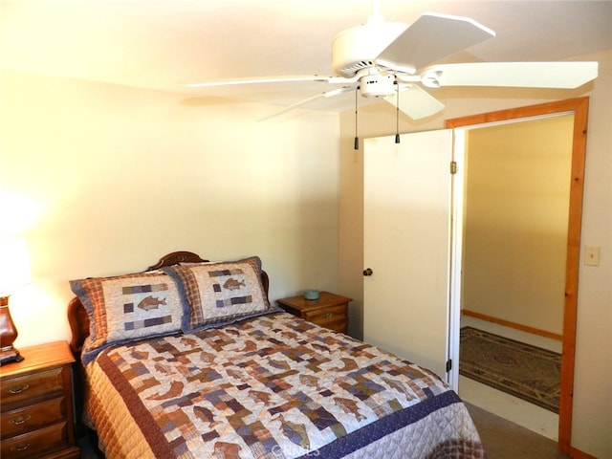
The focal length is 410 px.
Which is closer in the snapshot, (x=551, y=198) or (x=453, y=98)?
(x=453, y=98)

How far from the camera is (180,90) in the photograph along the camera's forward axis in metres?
2.86

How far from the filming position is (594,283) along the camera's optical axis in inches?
87.0

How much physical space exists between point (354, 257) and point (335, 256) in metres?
0.21

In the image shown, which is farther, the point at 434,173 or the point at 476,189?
the point at 476,189

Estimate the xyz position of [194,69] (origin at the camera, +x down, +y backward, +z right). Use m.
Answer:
(-0.91, -2.33, -0.63)

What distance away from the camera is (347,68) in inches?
49.7

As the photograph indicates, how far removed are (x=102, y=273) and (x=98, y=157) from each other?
753 millimetres

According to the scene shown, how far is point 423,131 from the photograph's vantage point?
2982 millimetres

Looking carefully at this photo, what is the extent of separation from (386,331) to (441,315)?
54cm

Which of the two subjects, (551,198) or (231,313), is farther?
(551,198)

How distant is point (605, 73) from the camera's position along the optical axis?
83.1 inches

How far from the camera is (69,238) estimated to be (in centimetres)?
255

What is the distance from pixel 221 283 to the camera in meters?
2.69

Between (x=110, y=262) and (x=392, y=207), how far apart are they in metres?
2.02

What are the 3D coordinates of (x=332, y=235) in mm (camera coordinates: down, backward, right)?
(58, -3832, 245)

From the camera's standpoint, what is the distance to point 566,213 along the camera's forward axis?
3.96 m

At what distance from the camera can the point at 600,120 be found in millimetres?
2145

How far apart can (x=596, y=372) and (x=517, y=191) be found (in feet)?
8.13

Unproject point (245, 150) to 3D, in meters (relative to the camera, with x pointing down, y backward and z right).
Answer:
(-0.62, -3.25, -0.48)

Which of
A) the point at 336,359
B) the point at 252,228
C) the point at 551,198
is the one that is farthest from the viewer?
the point at 551,198

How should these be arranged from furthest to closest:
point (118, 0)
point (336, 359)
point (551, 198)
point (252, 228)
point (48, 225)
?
point (551, 198) > point (252, 228) > point (48, 225) > point (336, 359) > point (118, 0)

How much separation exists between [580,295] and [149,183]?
108 inches
